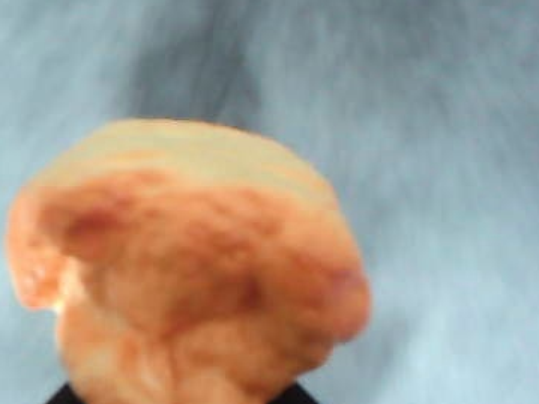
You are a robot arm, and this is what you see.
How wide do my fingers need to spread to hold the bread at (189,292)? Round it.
~0.04 meters
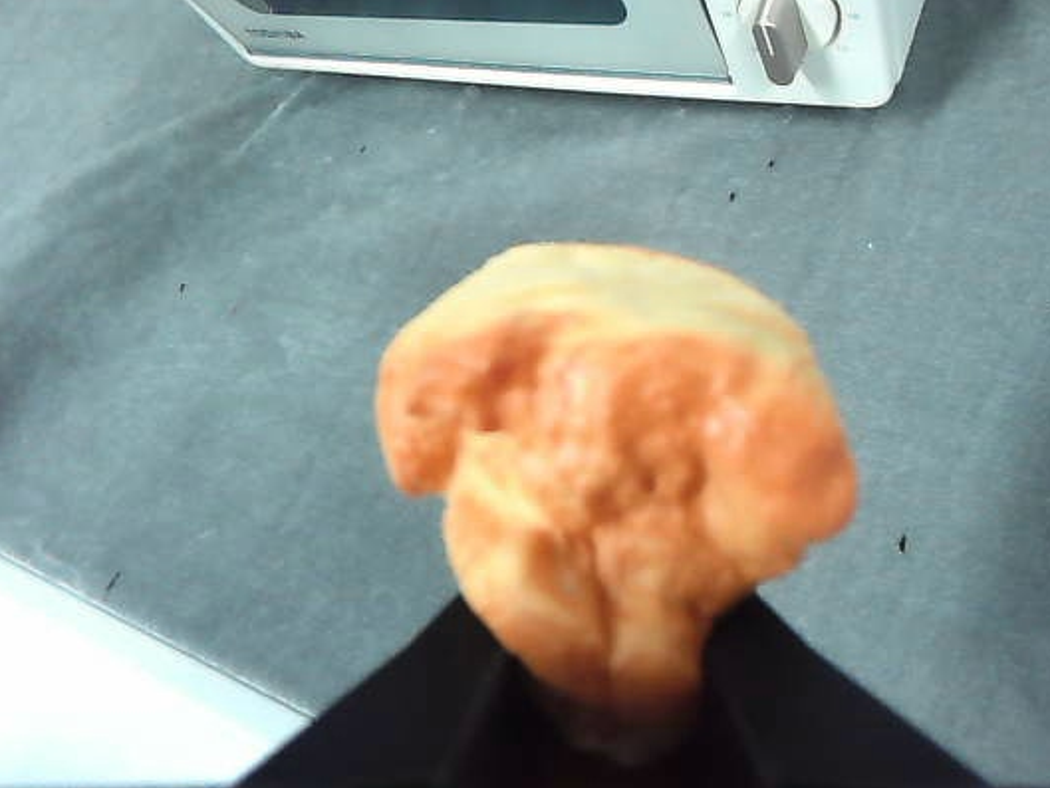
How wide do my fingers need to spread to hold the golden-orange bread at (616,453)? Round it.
~0.04 meters
